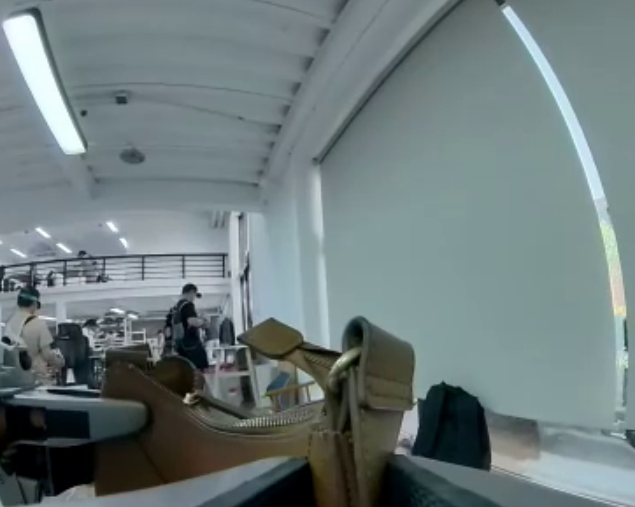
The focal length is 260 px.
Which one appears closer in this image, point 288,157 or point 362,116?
point 362,116

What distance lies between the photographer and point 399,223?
1.351 metres

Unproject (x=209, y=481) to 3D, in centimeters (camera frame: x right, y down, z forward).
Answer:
(-3.9, 7.3, 6.5)

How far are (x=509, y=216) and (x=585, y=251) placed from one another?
28.8cm

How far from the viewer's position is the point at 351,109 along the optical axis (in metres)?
1.803

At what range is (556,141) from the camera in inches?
25.85

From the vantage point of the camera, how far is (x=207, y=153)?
2605 mm

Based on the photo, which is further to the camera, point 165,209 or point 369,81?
point 165,209

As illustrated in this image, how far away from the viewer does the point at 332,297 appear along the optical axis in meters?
1.959

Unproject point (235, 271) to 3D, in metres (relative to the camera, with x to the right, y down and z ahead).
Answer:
(-1.334, 0.257, 4.340)

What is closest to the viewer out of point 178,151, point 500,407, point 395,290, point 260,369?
point 500,407

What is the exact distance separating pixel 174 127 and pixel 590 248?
279.3cm

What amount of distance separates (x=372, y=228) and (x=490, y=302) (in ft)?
2.754

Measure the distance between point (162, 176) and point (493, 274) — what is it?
10.216 feet

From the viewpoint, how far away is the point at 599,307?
1.636 feet

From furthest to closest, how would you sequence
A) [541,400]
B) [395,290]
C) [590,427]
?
1. [395,290]
2. [541,400]
3. [590,427]

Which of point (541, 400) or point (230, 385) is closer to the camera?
point (541, 400)

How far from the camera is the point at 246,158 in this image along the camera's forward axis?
2787 millimetres

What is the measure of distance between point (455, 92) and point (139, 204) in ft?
9.727

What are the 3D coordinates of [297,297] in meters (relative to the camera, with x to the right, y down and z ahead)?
(-0.164, 0.342, 2.093)

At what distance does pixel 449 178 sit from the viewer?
106.8 centimetres

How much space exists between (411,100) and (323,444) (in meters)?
1.592

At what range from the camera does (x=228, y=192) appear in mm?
3098
